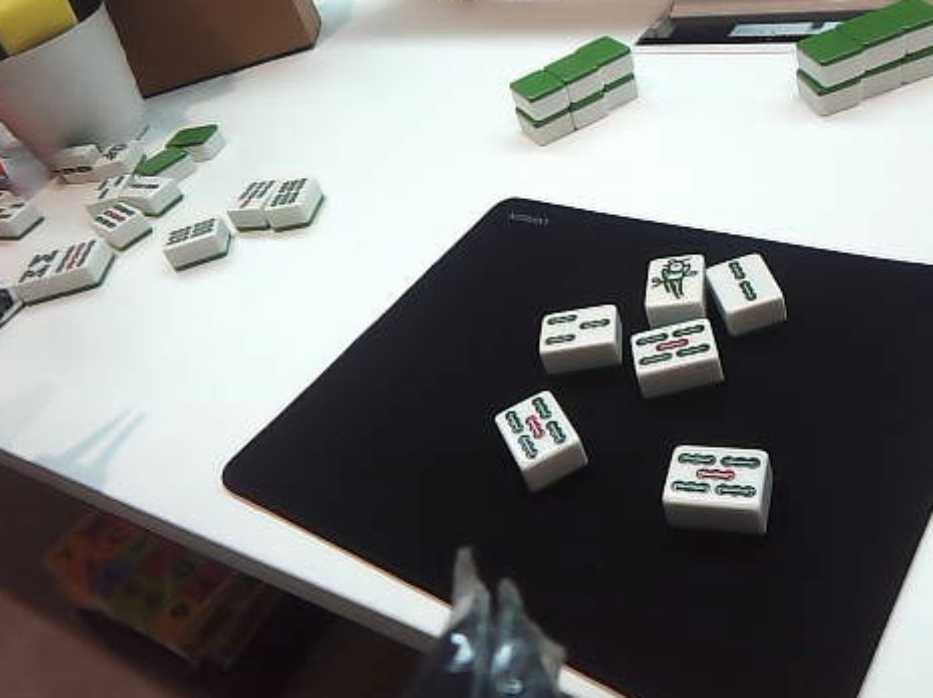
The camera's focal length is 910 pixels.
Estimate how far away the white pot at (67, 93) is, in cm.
90.1
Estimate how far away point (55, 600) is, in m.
1.562
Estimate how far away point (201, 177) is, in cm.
86.9
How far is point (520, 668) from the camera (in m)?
0.083
